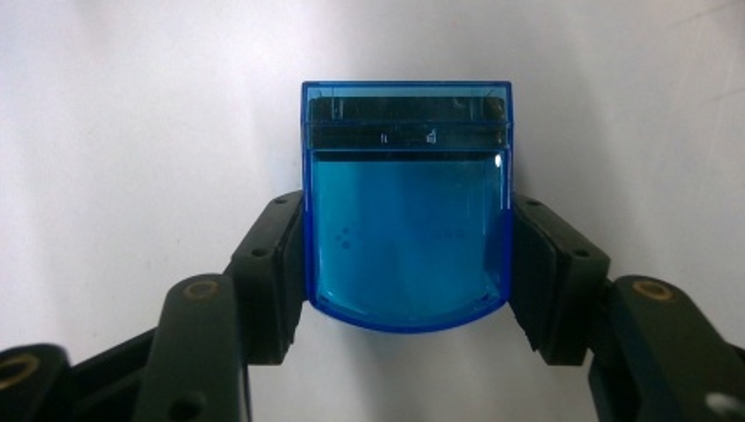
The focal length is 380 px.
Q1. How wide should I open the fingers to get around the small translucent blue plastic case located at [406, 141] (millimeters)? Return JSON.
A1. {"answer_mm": 48}

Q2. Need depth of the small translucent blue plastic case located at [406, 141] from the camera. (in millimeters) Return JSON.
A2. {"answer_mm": 86}

